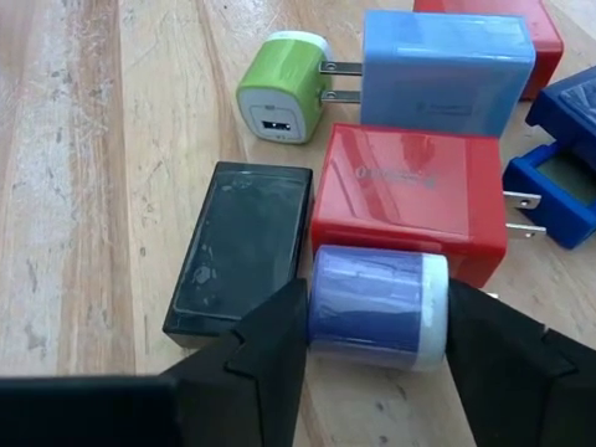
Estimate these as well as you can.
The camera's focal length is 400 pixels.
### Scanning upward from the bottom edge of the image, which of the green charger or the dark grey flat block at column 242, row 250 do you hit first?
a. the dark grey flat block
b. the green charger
a

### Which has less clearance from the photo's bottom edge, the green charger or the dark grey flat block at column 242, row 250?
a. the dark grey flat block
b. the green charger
a

